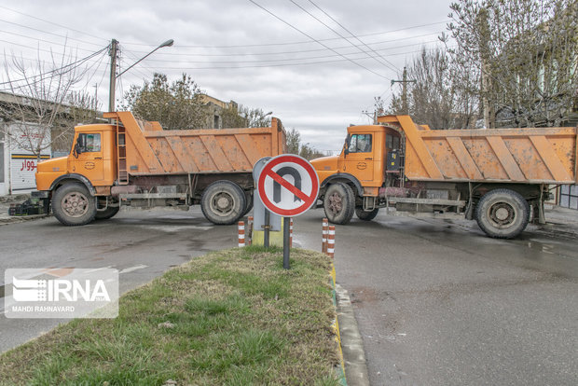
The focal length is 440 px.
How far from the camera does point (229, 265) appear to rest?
5555mm

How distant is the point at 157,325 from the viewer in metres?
3.55

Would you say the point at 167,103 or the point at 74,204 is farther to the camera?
the point at 167,103

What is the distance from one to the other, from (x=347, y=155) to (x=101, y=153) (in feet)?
23.1

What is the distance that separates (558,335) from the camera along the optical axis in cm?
423

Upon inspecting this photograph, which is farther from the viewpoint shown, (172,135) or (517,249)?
(172,135)

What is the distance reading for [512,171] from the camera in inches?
402

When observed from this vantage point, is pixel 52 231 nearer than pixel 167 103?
Yes

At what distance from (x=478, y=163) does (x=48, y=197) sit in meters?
12.0

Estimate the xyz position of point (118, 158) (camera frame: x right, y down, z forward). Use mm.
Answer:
(-4932, -1013, 12617)

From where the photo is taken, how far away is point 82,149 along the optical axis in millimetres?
12523

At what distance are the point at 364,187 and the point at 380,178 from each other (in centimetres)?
52

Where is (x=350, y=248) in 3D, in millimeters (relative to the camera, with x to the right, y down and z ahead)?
(1235, 1122, 8805)

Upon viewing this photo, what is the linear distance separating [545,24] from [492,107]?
3586 millimetres

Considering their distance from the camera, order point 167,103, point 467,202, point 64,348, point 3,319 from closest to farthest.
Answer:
point 64,348, point 3,319, point 467,202, point 167,103

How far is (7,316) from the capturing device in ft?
14.8

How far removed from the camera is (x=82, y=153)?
12.5 meters

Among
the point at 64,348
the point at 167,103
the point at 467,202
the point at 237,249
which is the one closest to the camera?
the point at 64,348

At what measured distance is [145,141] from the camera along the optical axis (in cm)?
1242

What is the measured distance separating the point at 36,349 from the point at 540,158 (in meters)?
10.3

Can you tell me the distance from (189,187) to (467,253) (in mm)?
7760

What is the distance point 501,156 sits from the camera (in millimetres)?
10289

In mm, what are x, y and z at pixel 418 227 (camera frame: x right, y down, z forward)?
(3740, 986, 12609)
